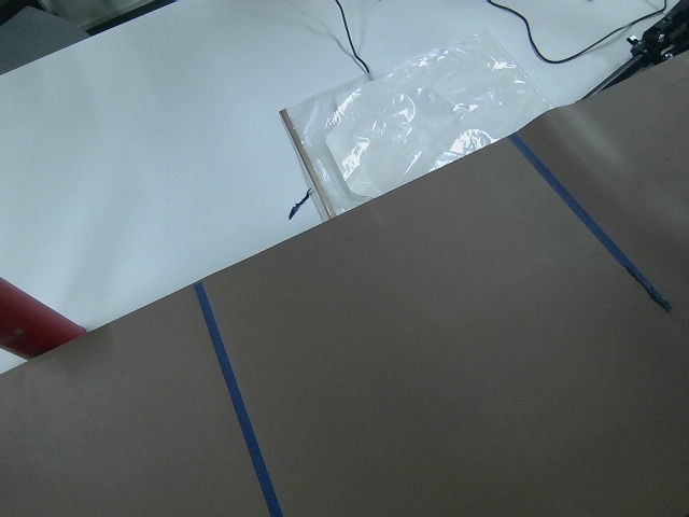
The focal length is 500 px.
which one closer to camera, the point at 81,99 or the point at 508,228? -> The point at 508,228.
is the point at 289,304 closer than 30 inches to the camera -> Yes.
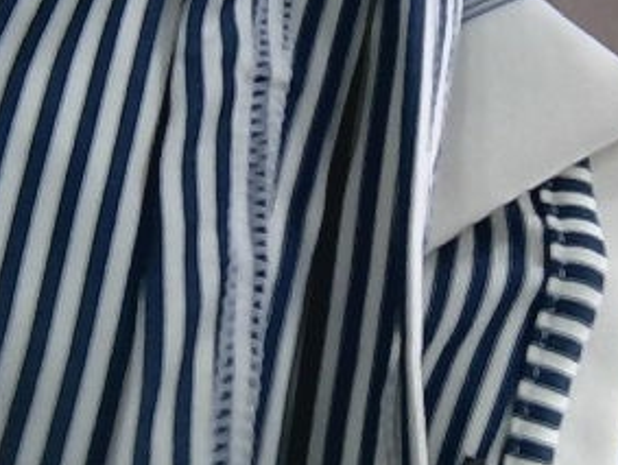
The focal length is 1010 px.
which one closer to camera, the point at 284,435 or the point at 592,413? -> The point at 284,435.
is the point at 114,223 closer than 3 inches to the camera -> No.
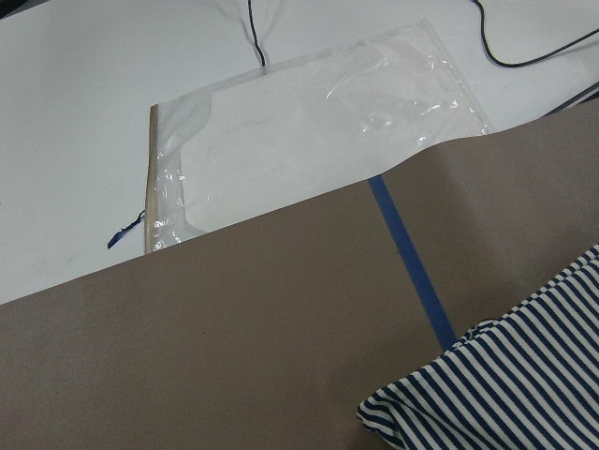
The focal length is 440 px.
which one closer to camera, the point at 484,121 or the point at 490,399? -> The point at 490,399.
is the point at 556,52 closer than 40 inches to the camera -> Yes.
